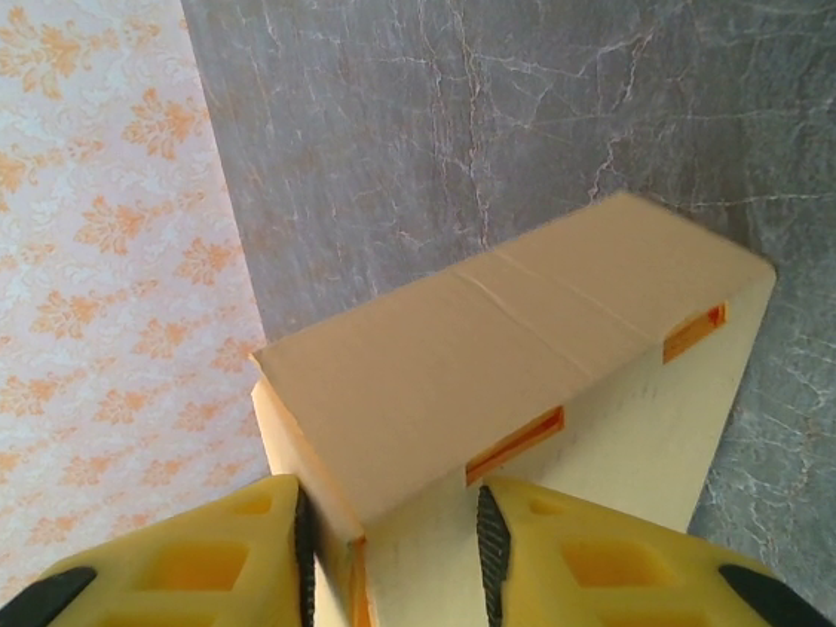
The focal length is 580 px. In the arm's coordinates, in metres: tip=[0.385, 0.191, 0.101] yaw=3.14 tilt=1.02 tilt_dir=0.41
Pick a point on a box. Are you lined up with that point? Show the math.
Box: pixel (518, 348)
Where the gripper would land if lowered vertically: (739, 281)
Error right in the picture ≈ -0.007 m
Error up in the picture ≈ 0.013 m, after correcting for the viewing angle (in raw pixels, the point is below the landing spot)
Picture right, in the arm's axes = (cos(yaw), sin(yaw)) = (cos(3.14), sin(3.14)) = (-1.000, 0.002)
Picture up, in the arm's axes = (-sin(yaw), cos(yaw)) = (-0.002, -1.000)
Move = error right × picture right + error up × picture up = -0.007 × (-1.000, 0.002) + 0.013 × (-0.002, -1.000) = (0.007, -0.013) m
Target = tip + move = (0.385, 0.191) + (0.007, -0.013) = (0.392, 0.178) m
Length of the move = √(0.007² + (-0.013)²) = 0.015 m
Lined up (within 0.02 m)? 0.015 < 0.02, so yes
